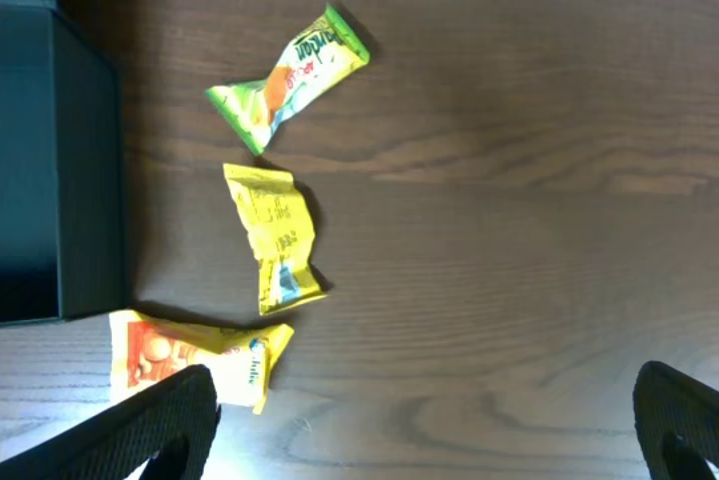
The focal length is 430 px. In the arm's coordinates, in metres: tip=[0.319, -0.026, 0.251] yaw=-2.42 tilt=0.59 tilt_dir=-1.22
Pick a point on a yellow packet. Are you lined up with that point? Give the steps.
Yellow packet: at (157, 346)
Going straight down, the gripper lands at: (342, 317)
Error right in the image ≈ -0.124 m
Error up in the image ≈ -0.016 m
Image right, in the arm's axes = (cos(yaw), sin(yaw)) = (cos(-2.42), sin(-2.42)) = (-0.751, -0.661)
Image up, in the arm's axes = (-sin(yaw), cos(yaw)) = (0.661, -0.751)
Move = error right × image right + error up × image up = -0.124 × (-0.751, -0.661) + (-0.016) × (0.661, -0.751) = (0.083, 0.094) m
New position = tip + move = (0.319, -0.026) + (0.083, 0.094) = (0.402, 0.068) m
Distance to move = √(0.083² + 0.094²) = 0.125 m
Lined up (within 0.02 m)? 0.125 ≥ 0.02, so no
